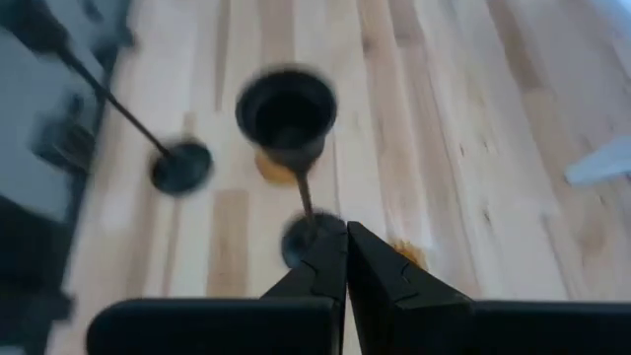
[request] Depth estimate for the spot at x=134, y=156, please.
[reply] 36.5 cm
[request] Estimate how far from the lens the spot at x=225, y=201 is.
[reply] 33.9 cm
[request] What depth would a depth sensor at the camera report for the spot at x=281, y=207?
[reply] 33.4 cm
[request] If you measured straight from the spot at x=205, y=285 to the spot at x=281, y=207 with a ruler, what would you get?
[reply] 10.5 cm
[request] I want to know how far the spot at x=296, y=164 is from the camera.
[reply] 11.6 cm
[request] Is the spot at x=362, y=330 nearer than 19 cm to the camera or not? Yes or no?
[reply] Yes
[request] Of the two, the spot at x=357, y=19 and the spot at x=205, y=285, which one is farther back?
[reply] The spot at x=357, y=19
